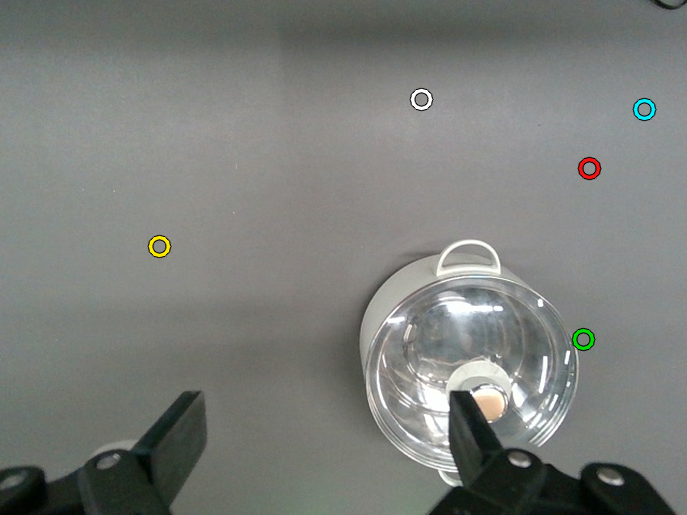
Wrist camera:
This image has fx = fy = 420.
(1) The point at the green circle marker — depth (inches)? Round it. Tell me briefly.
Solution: Around 24 inches.
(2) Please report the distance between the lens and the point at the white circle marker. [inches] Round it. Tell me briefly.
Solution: Looks like 21 inches.
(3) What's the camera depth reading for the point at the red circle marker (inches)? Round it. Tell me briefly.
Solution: 22 inches, roughly.
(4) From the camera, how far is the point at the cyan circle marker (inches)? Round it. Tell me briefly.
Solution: Close to 21 inches.
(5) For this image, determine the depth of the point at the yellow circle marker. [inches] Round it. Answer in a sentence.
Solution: That's 23 inches.
